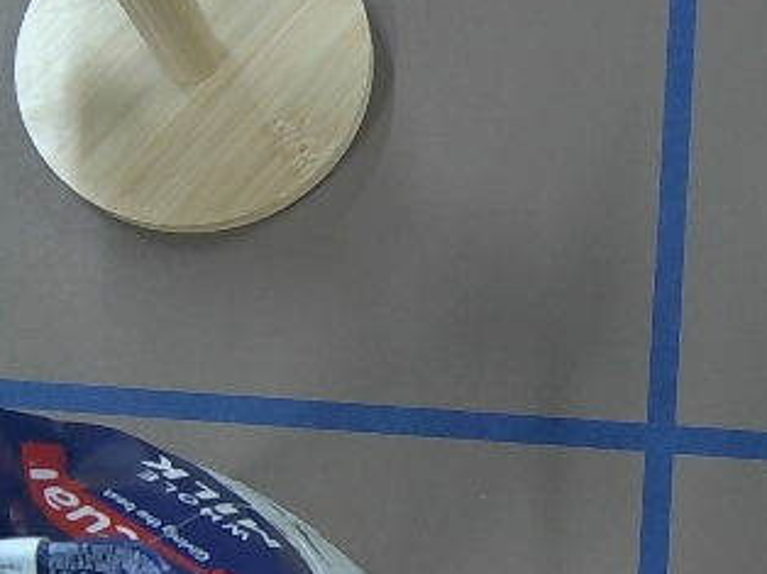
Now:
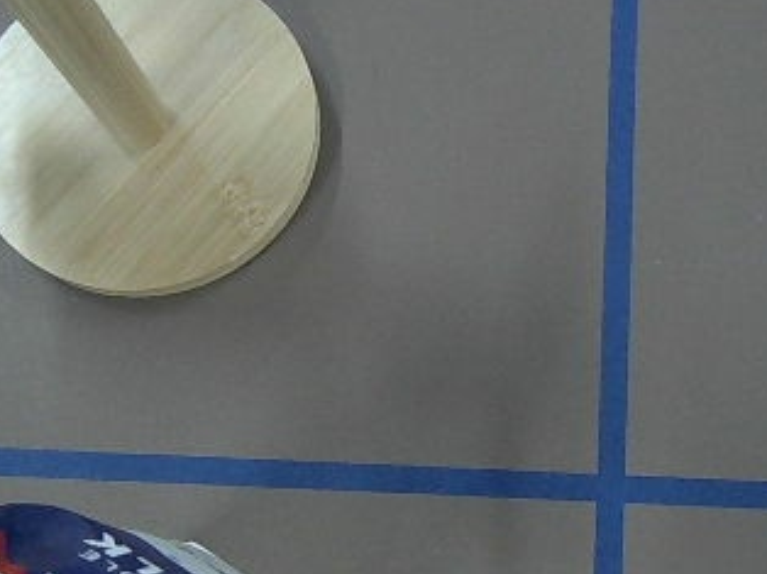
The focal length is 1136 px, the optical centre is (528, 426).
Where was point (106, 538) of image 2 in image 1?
[163, 461]
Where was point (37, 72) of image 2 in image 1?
[90, 1]
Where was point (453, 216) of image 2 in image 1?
[506, 158]
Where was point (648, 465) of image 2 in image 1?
[699, 415]
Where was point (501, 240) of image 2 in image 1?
[555, 184]
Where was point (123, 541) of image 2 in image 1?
[179, 465]
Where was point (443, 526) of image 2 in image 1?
[490, 472]
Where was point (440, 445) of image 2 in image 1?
[489, 391]
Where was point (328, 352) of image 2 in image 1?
[377, 294]
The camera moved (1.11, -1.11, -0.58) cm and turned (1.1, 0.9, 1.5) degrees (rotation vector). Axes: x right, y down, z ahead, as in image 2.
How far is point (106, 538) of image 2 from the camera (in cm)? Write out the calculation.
In image 1: (163, 461)
Lens distortion: small
With the camera's turn undone = (163, 461) rotated by (-1.1, -0.9, -1.5) degrees = (144, 493)
Parallax in y = 493 - 538 = -45 px
Pixels from centre = 493 - 426 = 67 px
Depth = (focal length * move down - pixels from centre * move ahead) / parallax = (1136 * (-1.11) - 67 * (-0.58)) / (-45) = (-1260.96 - (-38.86)) / (-45) = -1222.1 / (-45) = 27.2 cm
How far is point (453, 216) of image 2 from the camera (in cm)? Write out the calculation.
In image 1: (506, 158)
Lens distortion: small
With the camera's turn undone = (506, 158) rotated by (-1.1, -0.9, -1.5) degrees = (482, 182)
Parallax in y = 182 - 216 = -34 px
Pixels from centre = 182 - 426 = -244 px
Depth = (focal length * move down - pixels from centre * move ahead) / parallax = (1136 * (-1.11) - (-244) * (-0.58)) / (-34) = (-1260.96 - 141.52) / (-34) = -1402.48 / (-34) = 41.2 cm
